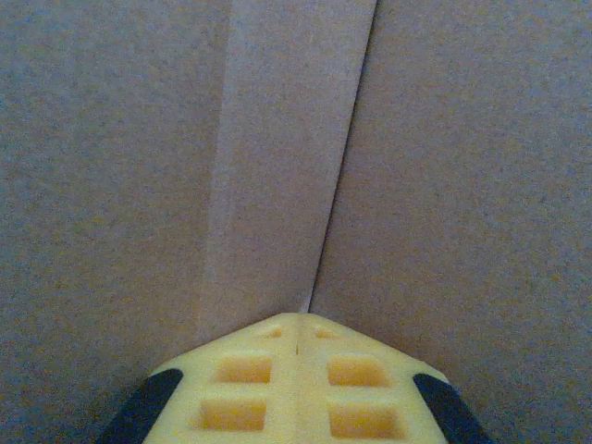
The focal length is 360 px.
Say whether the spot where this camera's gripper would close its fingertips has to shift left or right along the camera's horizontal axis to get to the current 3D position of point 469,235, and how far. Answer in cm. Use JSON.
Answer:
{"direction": "right", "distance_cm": 3.3}

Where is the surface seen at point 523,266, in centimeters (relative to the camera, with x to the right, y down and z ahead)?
(4.0, 0.8, 6.3)

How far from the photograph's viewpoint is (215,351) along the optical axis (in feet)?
0.231

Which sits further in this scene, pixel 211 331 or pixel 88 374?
pixel 211 331

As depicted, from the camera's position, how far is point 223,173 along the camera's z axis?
6.3 cm

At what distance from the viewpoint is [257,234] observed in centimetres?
7.6

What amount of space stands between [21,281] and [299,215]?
0.186 ft

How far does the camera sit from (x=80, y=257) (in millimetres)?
47

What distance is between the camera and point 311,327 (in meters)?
0.082

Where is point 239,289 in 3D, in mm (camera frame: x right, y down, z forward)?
(-12, 15, 77)

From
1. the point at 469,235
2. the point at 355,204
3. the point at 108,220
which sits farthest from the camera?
the point at 355,204

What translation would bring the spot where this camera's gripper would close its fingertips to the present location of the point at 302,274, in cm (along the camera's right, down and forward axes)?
(0.1, -1.5, 0.3)

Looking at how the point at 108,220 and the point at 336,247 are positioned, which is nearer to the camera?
the point at 108,220

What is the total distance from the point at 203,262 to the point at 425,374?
1.74 inches

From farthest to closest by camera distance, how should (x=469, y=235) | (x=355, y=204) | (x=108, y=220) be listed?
(x=355, y=204), (x=469, y=235), (x=108, y=220)

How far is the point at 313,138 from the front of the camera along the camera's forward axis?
3.20 inches

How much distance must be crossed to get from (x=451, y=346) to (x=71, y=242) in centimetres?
7.0

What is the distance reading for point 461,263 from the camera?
7.1 cm

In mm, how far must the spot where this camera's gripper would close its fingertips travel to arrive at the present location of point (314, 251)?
22

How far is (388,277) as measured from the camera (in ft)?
0.278

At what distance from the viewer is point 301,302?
0.338 feet

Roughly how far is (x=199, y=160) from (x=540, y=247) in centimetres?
5.9

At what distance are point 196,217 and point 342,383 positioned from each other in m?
0.044

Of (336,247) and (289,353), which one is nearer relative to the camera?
(289,353)

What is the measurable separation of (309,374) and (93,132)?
5.1cm

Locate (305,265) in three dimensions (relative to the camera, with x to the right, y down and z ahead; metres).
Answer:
(0.003, 0.012, 0.098)
